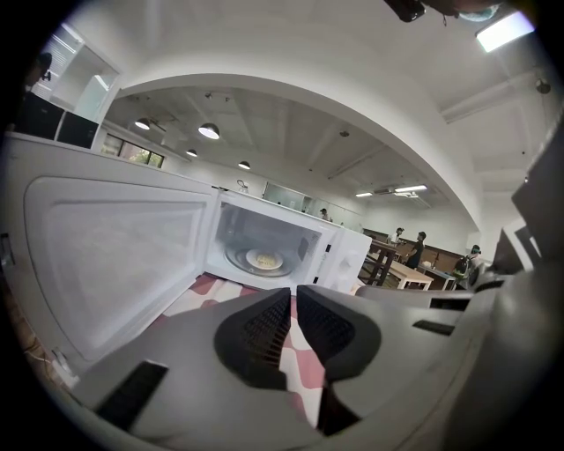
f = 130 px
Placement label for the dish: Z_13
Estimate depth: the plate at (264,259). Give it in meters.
0.44 m
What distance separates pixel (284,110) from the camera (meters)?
2.12 m
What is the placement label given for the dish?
The placement label for the dish is Z_13.
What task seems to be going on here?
The gripper seems to be putting a dish into the microwave or taking one out.
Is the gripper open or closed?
The gripper looks closed or nearly closed, with only a narrow gap between its fingertips.
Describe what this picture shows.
A wide-angle view past a dark-tipped gripper shows a white microwave with its door open and a small dish inside, on a red and white patterned surface in a large room with people in the background.
